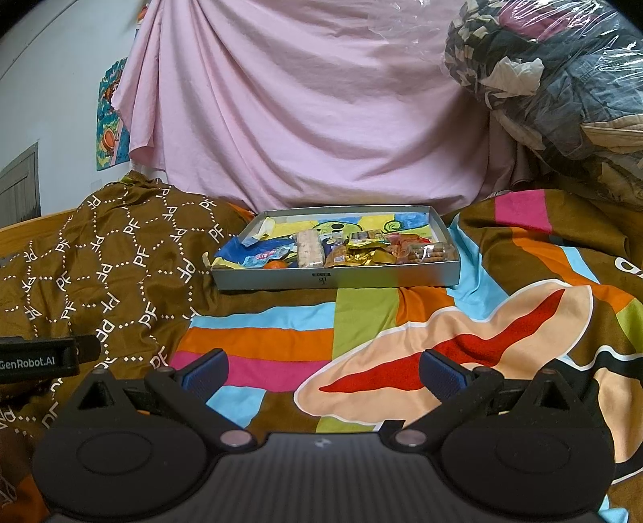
From the lens, the shallow grey box located at [334, 278] is about 15.2 in away.
Depth-wise, the pink cloth located at [302, 113] exceeds the biscuit pack located at [430, 252] by 8.6 in.
From the biscuit pack located at [430, 252] to the shallow grey box located at [334, 278] it is 5.0 in.
Taking depth into account, the blue packet located at [265, 254] and the pink cloth located at [302, 113] are 13.7 in apart.
Measured from the camera, the pale rice bar located at [308, 250] is 17.4 in away.
Between the striped colourful sheet located at [362, 322] and the blue packet located at [265, 254], the lens is nearest to the striped colourful sheet.
